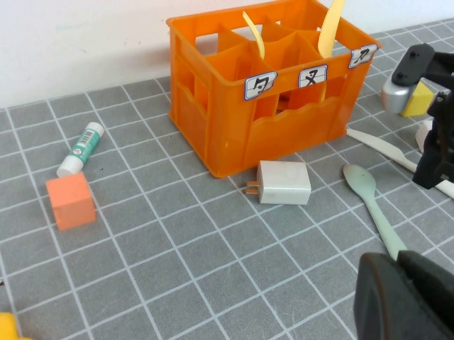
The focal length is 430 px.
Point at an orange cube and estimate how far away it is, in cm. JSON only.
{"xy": [69, 202], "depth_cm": 41.0}
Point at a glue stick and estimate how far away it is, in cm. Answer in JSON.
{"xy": [80, 149], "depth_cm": 48.6}
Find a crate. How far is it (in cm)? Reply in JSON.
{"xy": [266, 93], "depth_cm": 44.3}
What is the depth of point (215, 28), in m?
0.503
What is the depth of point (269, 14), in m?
0.535
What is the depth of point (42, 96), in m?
0.579
